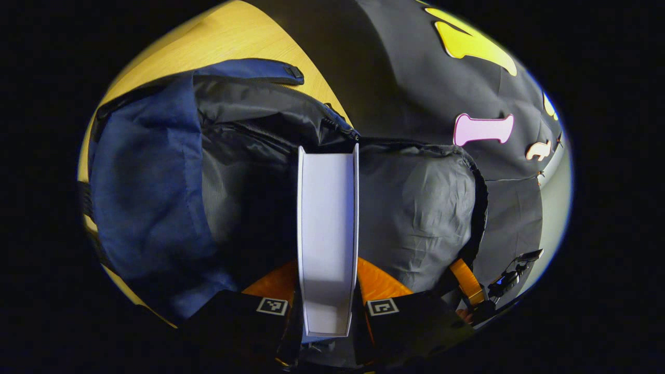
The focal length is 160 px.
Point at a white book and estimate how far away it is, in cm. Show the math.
Position in the image: (328, 239)
Edges: (296, 243), (358, 243)
Apparent span = 358 - 296 = 62 px
Real span ≈ 3.6 cm
Distance = focal length * real span / apparent span = 160 * 3.6 / 62 = 9.3 cm
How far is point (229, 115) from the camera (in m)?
0.10
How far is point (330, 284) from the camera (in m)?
0.09
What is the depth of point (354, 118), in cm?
51.8
